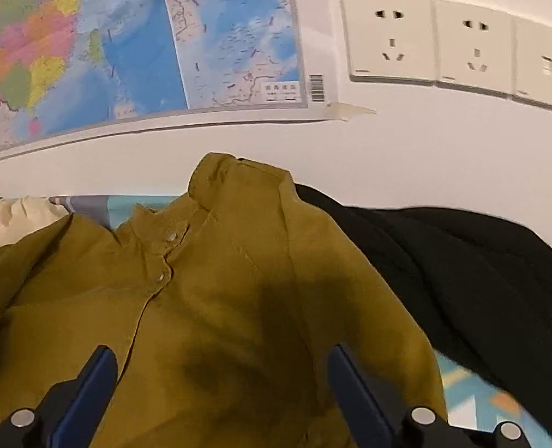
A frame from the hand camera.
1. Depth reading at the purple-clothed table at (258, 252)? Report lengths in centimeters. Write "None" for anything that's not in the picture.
None
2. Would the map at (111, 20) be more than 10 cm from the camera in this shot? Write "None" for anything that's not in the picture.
Yes.
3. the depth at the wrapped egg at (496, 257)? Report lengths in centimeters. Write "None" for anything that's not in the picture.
None
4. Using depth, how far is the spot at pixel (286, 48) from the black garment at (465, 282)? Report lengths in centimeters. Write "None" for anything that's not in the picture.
27.3 cm.
